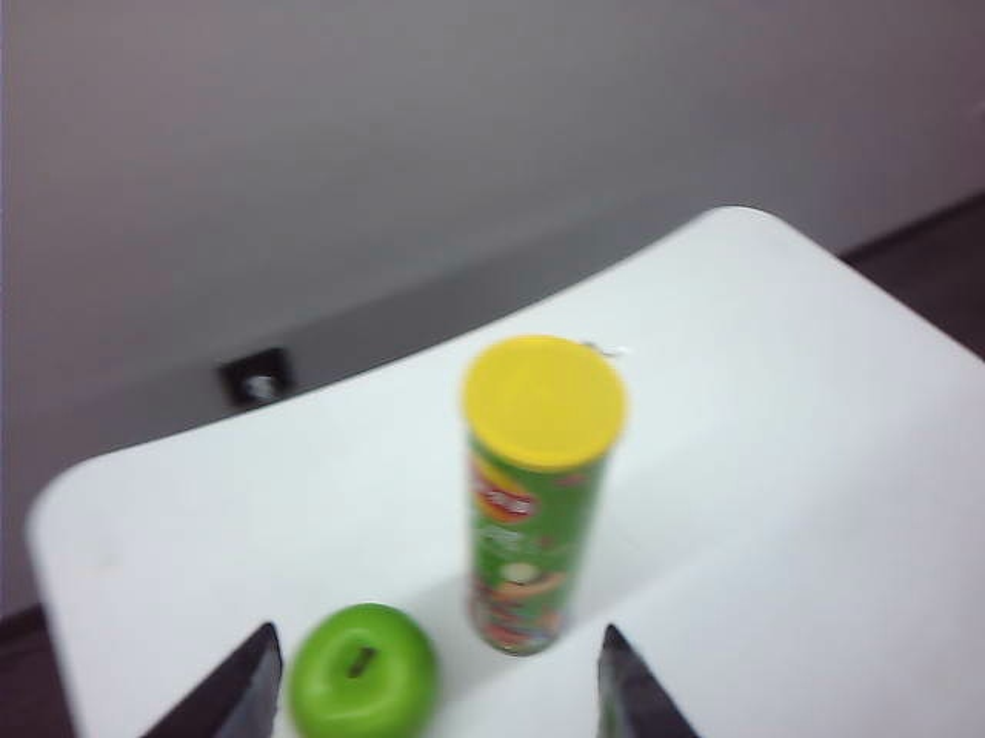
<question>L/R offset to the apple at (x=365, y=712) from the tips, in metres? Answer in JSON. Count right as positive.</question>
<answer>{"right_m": -0.062}</answer>
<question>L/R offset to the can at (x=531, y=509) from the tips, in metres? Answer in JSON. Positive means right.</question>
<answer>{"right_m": 0.018}</answer>
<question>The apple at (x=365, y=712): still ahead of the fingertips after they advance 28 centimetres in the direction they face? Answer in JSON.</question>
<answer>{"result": false}</answer>
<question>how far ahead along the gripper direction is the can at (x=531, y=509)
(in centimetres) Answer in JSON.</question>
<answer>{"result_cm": 15.7}</answer>
